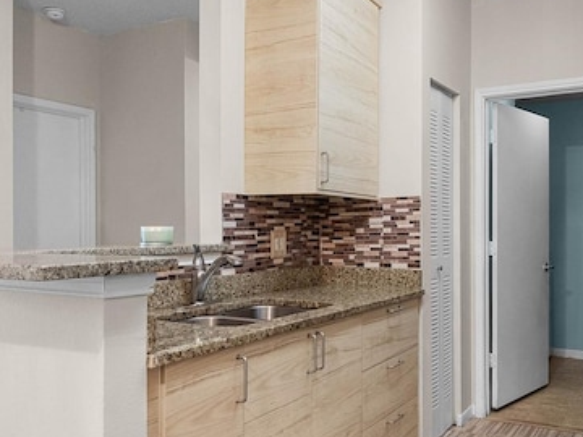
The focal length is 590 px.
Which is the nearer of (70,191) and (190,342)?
(190,342)

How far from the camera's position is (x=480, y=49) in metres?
3.54

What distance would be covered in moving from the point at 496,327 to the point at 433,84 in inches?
61.2

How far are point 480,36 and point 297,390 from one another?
2.57 metres

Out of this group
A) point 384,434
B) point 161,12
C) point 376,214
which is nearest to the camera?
point 384,434

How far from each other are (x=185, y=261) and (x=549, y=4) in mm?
2539

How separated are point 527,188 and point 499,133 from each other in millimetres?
517

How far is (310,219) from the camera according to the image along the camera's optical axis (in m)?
3.24

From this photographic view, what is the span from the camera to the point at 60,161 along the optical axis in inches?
183

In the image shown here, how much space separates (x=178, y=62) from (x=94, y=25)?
0.68 metres

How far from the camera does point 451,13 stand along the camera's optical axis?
326 cm

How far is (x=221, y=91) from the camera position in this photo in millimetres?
2556

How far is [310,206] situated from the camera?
3.24 m

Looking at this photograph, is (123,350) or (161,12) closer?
(123,350)

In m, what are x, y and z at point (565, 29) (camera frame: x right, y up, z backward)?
(1.58, 1.09, -3.24)

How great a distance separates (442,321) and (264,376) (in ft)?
5.53

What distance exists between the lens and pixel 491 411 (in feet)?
11.7

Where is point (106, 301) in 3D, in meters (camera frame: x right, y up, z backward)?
(-0.39, -0.18, -1.35)

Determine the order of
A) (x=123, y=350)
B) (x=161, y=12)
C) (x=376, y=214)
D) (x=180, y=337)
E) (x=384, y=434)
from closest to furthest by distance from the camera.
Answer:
(x=123, y=350)
(x=180, y=337)
(x=384, y=434)
(x=376, y=214)
(x=161, y=12)

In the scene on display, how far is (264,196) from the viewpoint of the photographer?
2.87 meters

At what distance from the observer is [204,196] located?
102 inches

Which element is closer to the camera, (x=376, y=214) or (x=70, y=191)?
(x=376, y=214)

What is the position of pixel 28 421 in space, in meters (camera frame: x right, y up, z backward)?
(-0.61, -0.48, -1.50)
